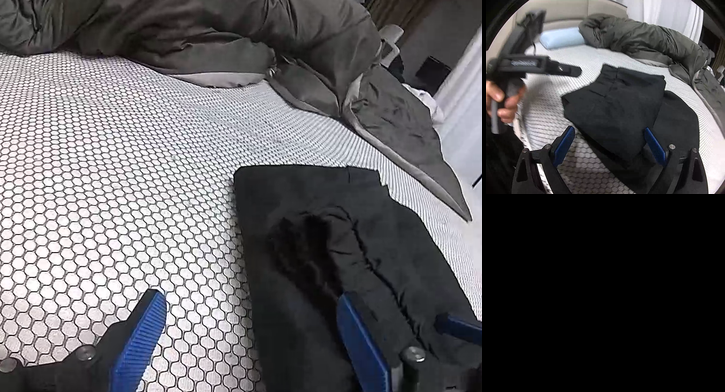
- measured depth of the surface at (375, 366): 3 in
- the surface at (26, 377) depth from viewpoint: 2 in
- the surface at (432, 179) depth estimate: 26 in
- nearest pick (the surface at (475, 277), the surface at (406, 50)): The surface at (475, 277)
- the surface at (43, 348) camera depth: 4 in
